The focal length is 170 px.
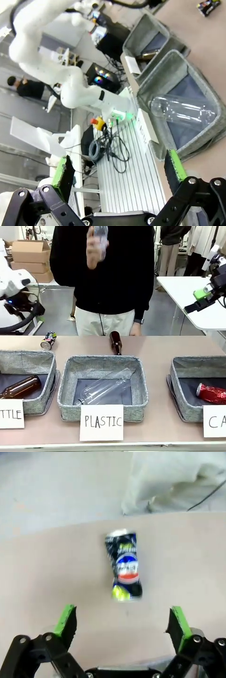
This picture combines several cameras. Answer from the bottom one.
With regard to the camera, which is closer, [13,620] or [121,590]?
[121,590]

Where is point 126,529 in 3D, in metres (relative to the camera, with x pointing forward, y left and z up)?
(0.303, -0.023, 0.064)

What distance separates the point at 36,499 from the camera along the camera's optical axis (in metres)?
1.092

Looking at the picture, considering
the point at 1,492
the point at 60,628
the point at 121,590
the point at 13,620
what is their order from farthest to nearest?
the point at 1,492 > the point at 13,620 > the point at 121,590 > the point at 60,628

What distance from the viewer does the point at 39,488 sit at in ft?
3.587

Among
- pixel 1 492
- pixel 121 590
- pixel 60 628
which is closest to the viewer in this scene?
pixel 60 628

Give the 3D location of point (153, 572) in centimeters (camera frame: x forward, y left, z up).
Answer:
(30.5, -7.4, -1.4)

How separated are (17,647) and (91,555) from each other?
0.229 m

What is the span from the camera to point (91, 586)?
11.77 inches

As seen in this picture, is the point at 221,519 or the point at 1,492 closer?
the point at 221,519

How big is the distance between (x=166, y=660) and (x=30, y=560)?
339mm

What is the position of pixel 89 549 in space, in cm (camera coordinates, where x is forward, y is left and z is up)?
(30.0, 4.2, 2.8)

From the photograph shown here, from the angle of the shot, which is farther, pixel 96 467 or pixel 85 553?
pixel 96 467

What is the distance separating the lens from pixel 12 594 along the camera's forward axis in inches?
11.42

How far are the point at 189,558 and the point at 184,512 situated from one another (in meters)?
0.091

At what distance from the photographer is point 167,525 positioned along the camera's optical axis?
30.7 centimetres

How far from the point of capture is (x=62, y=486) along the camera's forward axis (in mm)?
1102

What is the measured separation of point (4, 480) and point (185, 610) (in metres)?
1.502

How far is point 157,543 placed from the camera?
0.306 meters

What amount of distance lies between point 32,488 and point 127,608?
1.200 meters

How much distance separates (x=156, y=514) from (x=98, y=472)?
1010mm

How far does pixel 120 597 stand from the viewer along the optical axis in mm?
255

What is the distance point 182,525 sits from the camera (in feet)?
1.014
